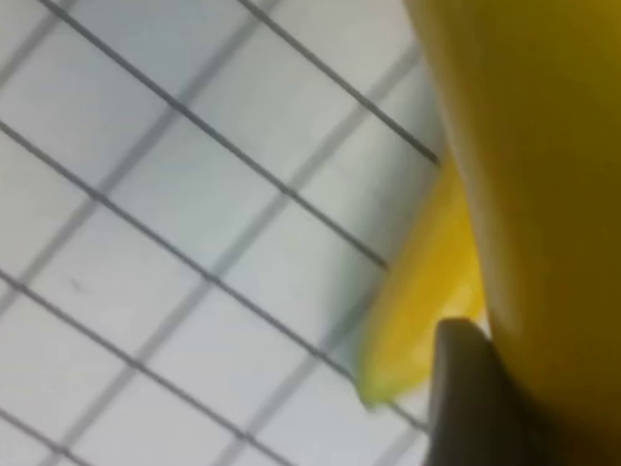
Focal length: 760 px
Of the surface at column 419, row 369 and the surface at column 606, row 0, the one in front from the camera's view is the surface at column 606, row 0.
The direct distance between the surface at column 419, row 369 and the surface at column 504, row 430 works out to 17.4 cm.
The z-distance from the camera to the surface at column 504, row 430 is 7.1 cm.
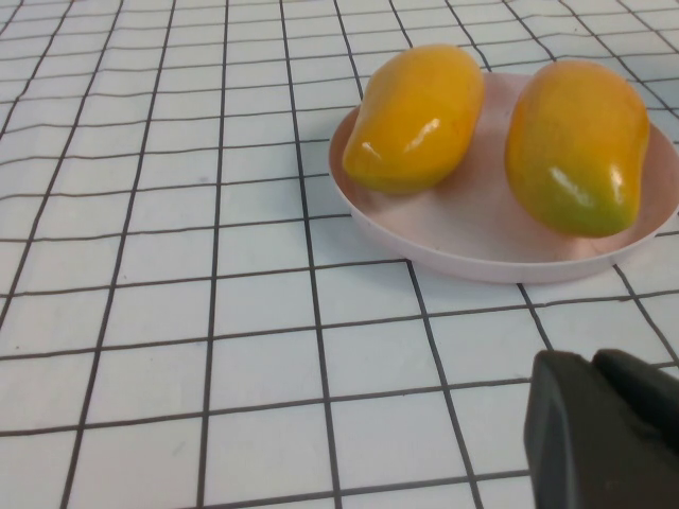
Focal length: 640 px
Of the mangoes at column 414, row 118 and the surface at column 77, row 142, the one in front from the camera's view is the mangoes at column 414, row 118.
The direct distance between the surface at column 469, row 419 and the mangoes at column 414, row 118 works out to 14.9 cm.
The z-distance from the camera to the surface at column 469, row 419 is 24.8 cm.
